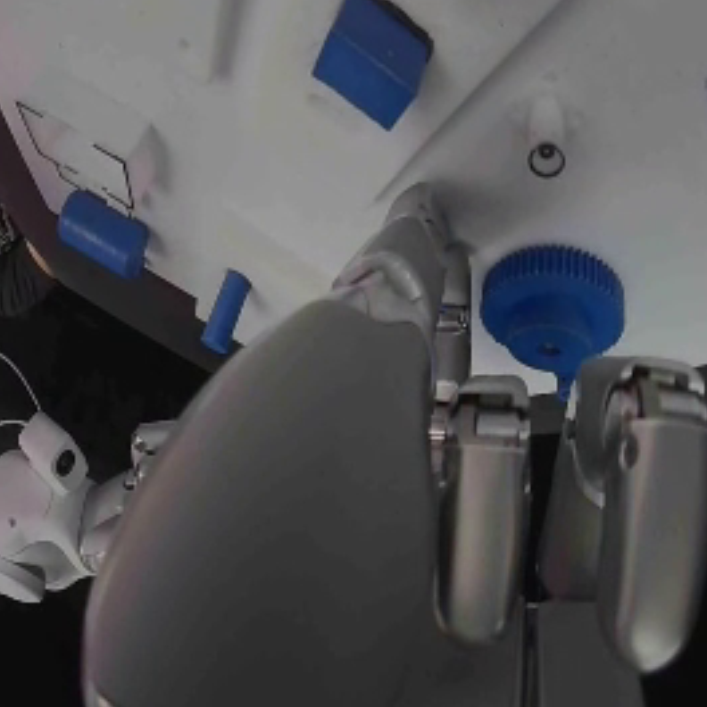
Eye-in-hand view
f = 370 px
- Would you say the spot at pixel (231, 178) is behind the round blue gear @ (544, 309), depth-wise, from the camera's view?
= Yes
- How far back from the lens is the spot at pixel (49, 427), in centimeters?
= 22.7
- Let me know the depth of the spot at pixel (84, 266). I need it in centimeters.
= 38.3
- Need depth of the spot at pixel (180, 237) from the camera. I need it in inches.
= 8.3
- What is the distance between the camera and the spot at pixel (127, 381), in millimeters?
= 1004
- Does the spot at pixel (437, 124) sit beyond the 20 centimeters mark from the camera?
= No
